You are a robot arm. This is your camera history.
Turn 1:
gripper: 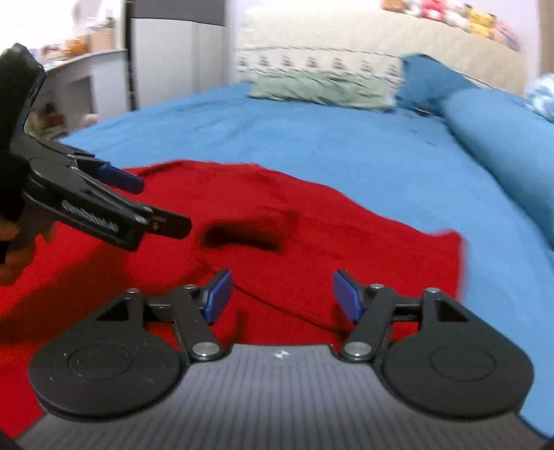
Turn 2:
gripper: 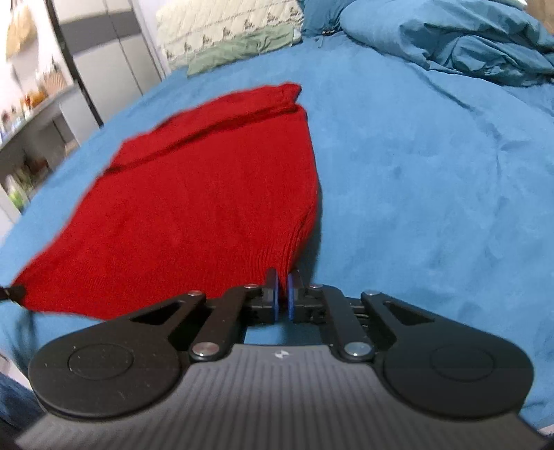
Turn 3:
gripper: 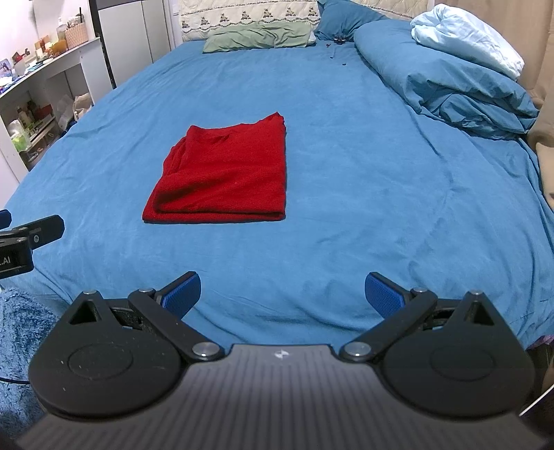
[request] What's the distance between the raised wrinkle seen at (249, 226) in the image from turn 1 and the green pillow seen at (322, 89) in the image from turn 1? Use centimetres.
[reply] approx. 98.2 centimetres
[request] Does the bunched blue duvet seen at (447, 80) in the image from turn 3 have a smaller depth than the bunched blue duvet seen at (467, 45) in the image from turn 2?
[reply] no
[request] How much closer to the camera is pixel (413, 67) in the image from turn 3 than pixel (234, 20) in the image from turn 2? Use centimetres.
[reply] 66.8 centimetres
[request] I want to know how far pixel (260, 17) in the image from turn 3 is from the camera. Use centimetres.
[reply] approx. 132.4 centimetres
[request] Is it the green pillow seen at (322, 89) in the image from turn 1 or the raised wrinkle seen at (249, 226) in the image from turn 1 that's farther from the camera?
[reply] the green pillow
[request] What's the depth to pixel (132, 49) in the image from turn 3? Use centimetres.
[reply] approx. 116.5 centimetres
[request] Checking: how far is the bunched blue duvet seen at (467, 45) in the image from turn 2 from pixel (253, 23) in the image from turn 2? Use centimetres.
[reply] approx. 137.8 centimetres
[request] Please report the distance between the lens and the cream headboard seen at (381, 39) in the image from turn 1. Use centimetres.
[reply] approx. 101.5 centimetres
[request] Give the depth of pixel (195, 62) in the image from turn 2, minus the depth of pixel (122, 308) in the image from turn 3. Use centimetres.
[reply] 111.4 centimetres
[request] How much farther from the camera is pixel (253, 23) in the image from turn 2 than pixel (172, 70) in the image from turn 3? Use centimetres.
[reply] 19.4 centimetres
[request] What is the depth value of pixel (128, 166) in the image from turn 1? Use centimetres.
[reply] approx. 42.6 centimetres
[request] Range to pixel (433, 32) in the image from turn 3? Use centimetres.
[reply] approx. 53.8 centimetres
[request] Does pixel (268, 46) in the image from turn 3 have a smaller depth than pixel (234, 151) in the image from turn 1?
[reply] no
